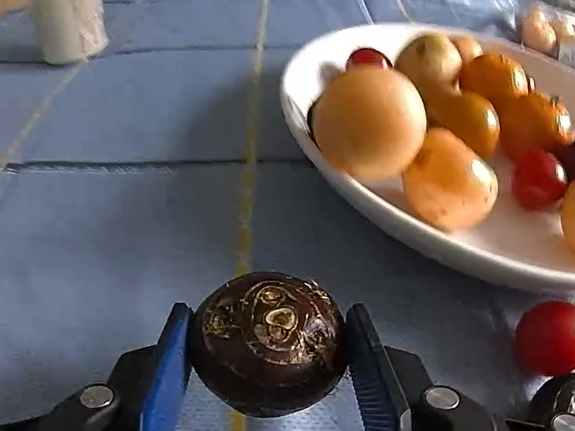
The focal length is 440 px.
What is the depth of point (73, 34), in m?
0.327
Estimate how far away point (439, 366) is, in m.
0.150
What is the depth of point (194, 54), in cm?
34.7
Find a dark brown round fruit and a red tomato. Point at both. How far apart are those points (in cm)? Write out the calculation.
Dark brown round fruit: at (267, 346), depth: about 10.2 cm
Red tomato: at (551, 337), depth: about 13.1 cm
Difference across the image: about 10.4 cm
Depth difference = 13.1 - 10.2 = 2.9 cm
Straight-line distance = sqrt(difference across the image^2 + depth difference^2) = sqrt(10.4^2 + 2.9^2) = 10.8 cm
